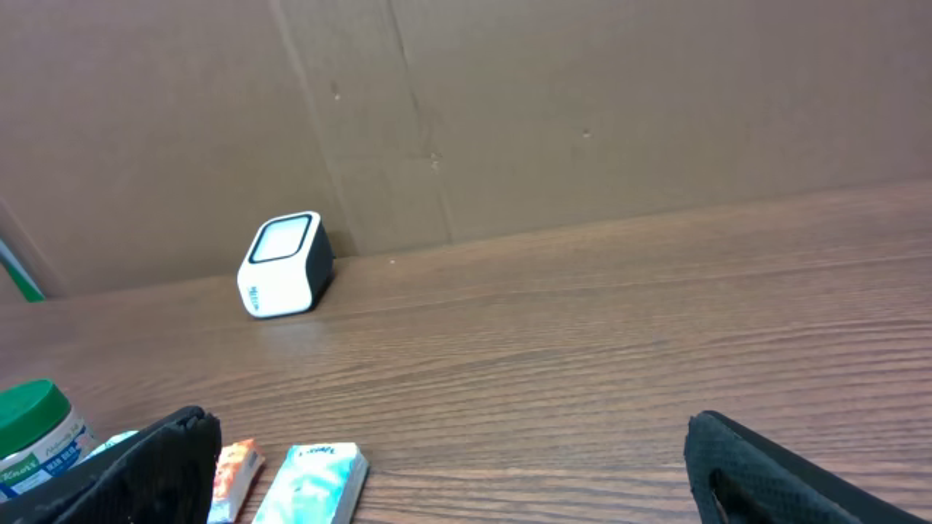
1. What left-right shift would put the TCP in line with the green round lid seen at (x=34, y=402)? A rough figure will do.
28 centimeters to the left
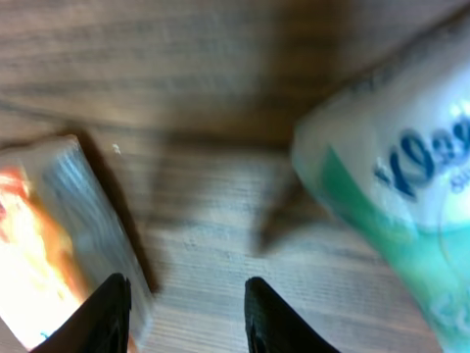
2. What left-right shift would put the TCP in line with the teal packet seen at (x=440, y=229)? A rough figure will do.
4 centimeters to the right
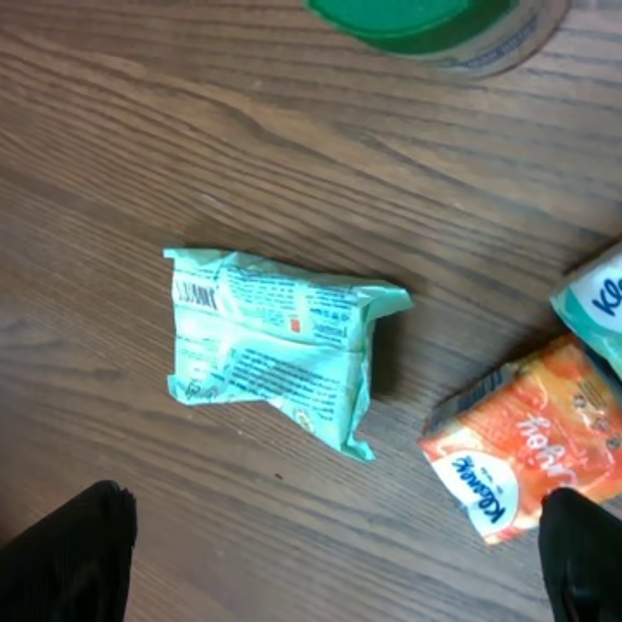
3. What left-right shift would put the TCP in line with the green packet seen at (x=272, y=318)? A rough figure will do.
3 centimeters to the left
